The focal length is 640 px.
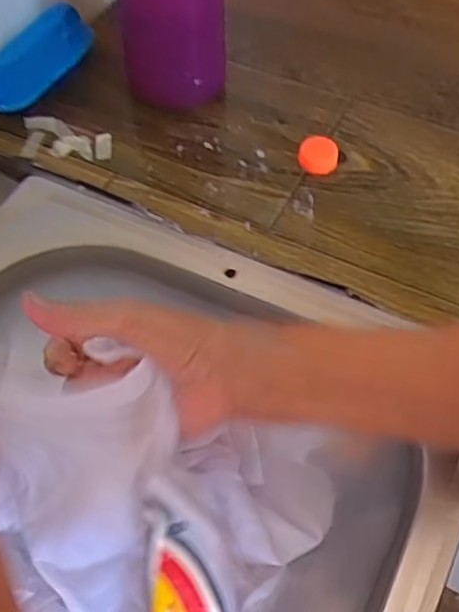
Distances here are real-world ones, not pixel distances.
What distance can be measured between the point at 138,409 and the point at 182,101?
32.6 cm

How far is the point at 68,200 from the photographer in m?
0.51

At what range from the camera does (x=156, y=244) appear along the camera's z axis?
1.605ft

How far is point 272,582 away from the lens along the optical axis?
0.37m

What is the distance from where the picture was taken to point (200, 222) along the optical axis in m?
0.50

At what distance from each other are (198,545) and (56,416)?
0.11 meters

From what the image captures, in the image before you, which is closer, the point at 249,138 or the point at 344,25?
the point at 249,138

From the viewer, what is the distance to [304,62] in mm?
624

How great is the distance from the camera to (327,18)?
672 mm

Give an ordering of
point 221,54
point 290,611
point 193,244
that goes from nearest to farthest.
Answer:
point 290,611, point 193,244, point 221,54

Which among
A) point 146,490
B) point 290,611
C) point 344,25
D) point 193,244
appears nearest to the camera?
point 146,490

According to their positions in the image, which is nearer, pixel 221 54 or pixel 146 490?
pixel 146 490

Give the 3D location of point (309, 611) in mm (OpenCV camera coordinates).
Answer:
(50, 190, 380)

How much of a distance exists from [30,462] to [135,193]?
9.89 inches

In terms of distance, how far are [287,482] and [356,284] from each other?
0.15 meters

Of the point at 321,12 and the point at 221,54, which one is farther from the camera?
the point at 321,12

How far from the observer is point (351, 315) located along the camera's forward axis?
454 mm

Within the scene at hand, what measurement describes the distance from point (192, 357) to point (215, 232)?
17.7 centimetres

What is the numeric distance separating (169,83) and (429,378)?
363 mm

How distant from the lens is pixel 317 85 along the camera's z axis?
597 millimetres

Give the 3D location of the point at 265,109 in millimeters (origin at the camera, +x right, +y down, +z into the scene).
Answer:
(31, -170, 577)

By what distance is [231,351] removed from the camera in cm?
34.3

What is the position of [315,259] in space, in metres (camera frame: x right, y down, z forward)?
(0.064, -0.034, 0.485)
